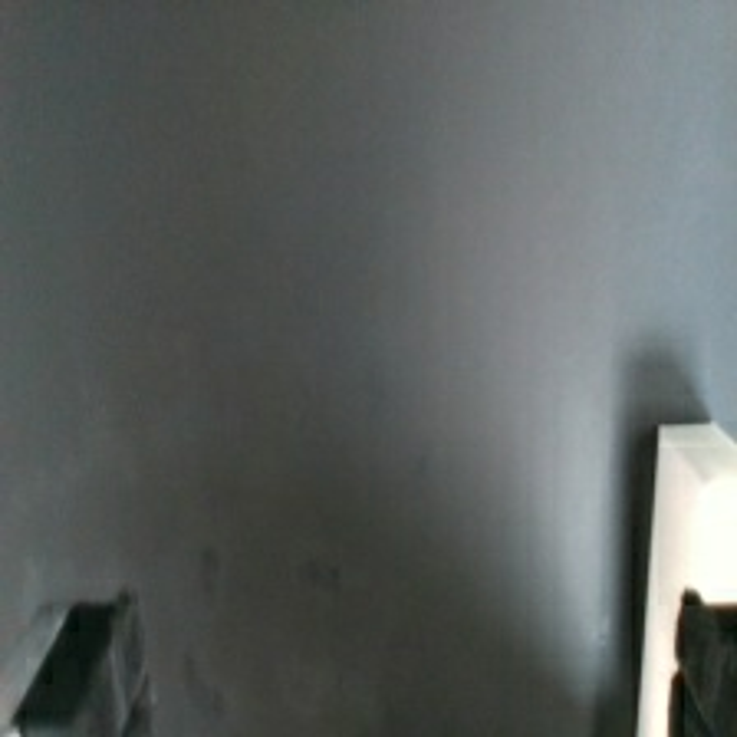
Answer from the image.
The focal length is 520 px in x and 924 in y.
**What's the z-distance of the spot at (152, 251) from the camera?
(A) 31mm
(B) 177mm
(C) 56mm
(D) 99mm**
B

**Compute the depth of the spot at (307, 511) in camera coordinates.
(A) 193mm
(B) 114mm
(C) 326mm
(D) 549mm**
A

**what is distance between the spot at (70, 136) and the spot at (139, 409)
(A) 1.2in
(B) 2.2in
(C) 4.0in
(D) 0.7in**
B

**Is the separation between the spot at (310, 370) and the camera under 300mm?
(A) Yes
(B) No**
A

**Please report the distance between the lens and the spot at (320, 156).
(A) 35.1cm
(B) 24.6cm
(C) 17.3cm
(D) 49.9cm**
C

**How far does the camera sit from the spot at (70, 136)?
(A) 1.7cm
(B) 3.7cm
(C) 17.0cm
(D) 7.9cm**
C

